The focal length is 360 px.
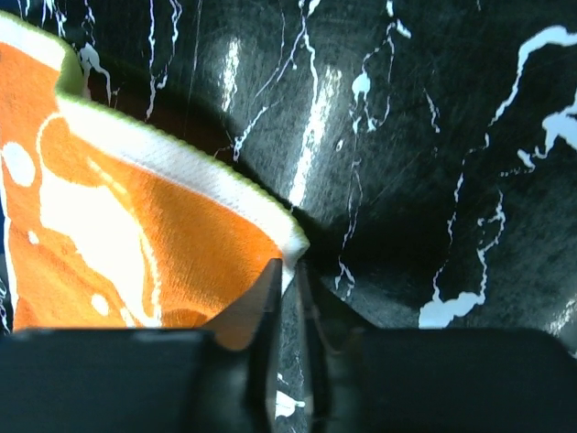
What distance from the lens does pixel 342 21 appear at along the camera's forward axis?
11.0cm

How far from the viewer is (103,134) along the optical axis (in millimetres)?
146

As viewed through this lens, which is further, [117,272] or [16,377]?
[117,272]

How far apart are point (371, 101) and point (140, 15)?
103mm

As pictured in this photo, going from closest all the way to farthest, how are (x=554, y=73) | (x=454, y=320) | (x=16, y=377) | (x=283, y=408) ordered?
(x=16, y=377) → (x=554, y=73) → (x=454, y=320) → (x=283, y=408)

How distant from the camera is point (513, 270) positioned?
0.111 m

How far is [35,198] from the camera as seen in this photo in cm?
23.8

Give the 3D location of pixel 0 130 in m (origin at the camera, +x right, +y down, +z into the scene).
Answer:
(-0.183, -0.055, 0.228)

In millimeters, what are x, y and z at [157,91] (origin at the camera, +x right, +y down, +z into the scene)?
(-57, -55, 157)

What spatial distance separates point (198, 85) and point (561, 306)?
150 millimetres

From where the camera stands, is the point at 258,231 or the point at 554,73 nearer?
the point at 554,73

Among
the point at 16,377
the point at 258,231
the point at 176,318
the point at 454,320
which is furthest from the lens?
the point at 176,318

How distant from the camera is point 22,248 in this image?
0.275m

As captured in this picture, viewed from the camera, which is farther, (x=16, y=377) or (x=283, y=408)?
(x=283, y=408)

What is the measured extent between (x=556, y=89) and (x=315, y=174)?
75mm

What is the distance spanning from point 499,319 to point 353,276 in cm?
5.2

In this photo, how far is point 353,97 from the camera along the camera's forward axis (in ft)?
0.383

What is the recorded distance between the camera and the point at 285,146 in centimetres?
13.6

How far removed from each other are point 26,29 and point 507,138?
0.218 metres

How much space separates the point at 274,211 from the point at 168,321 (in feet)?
0.266

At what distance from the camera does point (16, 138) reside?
0.725 feet

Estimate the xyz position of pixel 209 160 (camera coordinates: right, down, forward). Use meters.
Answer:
(-0.032, -0.022, 0.144)

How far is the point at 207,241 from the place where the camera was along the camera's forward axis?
0.156 meters
